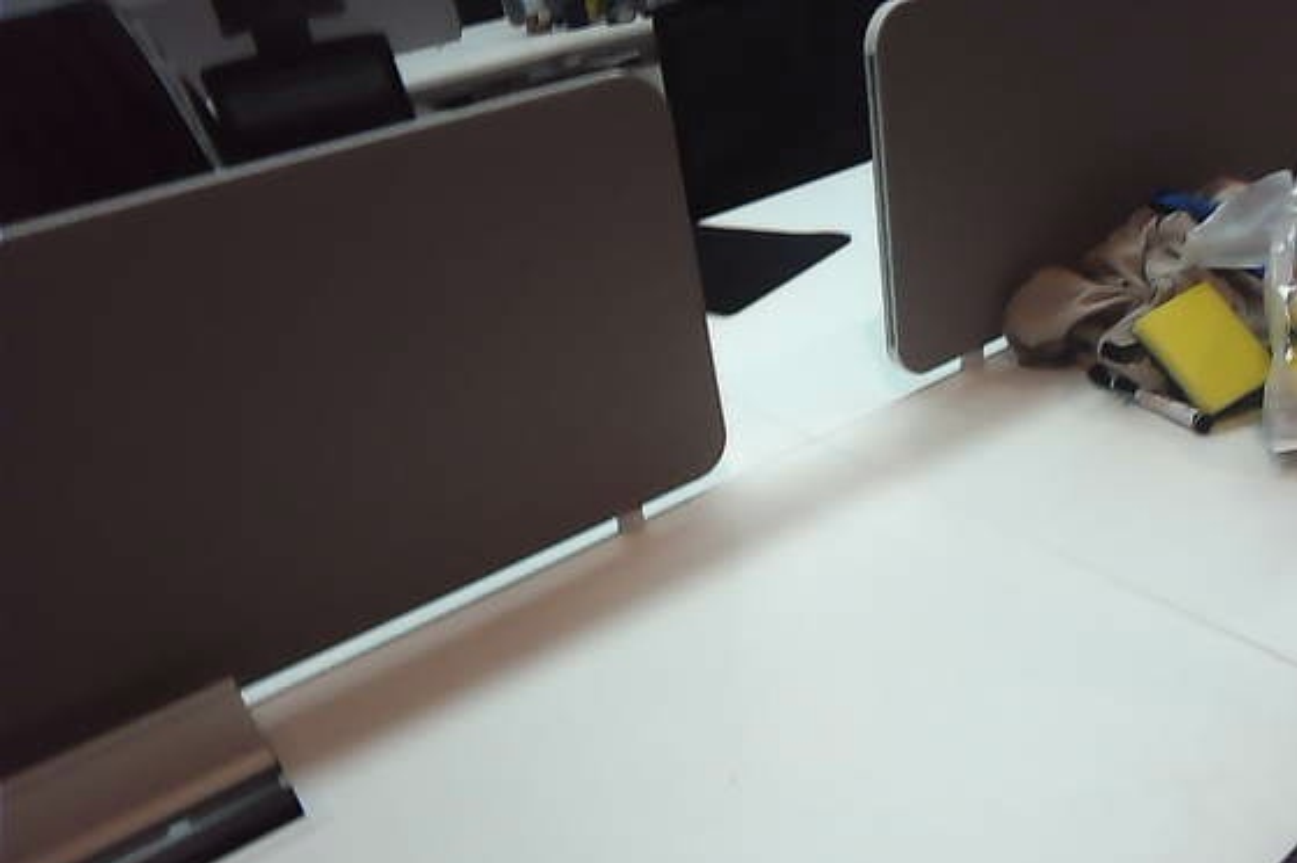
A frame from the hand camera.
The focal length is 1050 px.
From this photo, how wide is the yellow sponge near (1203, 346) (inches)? Around 2.8 in.
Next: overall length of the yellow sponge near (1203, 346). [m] Around 0.102 m.
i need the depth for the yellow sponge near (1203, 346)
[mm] Around 894 mm.
